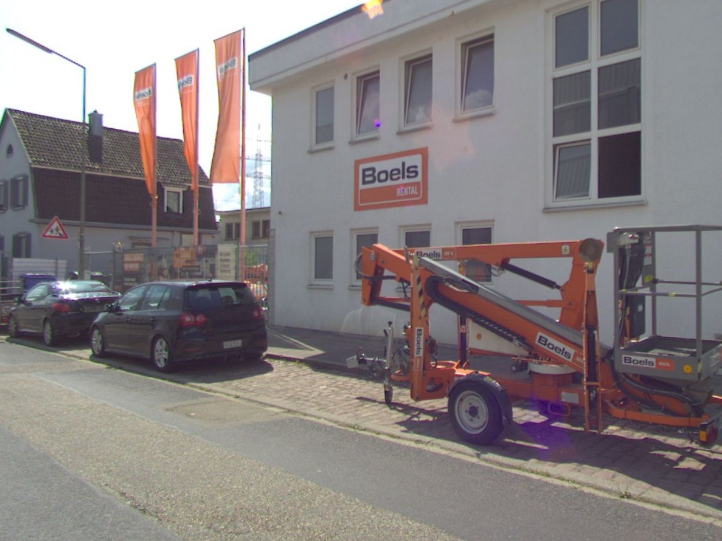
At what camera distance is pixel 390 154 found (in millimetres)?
11319

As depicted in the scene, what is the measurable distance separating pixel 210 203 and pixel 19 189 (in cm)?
1039

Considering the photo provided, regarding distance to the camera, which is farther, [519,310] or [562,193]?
[562,193]

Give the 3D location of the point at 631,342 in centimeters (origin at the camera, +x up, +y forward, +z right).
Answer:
(-66, 547, 253)

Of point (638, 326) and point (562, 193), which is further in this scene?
point (562, 193)

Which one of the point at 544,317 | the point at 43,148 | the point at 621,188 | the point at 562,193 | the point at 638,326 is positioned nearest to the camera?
the point at 638,326

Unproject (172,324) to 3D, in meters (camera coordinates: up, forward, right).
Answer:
(-0.79, 9.57, -2.82)

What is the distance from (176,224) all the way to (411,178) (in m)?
30.1

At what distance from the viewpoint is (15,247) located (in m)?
35.6

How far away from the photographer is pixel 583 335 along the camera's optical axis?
207 inches

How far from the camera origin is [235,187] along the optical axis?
16.7m

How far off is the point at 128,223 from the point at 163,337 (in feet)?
95.3

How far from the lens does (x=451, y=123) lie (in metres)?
10.2

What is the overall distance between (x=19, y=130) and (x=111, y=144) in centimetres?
491

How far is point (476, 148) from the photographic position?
9.78 meters

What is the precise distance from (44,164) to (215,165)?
21.5 metres

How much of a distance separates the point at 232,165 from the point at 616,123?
11.3 metres

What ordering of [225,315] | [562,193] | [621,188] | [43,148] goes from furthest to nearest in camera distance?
[43,148] > [225,315] > [562,193] > [621,188]

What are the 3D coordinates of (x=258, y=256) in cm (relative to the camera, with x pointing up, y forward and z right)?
(33, 1489, -241)

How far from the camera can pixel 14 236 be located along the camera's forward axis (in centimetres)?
3555

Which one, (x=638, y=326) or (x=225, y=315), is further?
(x=225, y=315)

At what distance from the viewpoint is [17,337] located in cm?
1438

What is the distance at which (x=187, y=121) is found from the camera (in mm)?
18822
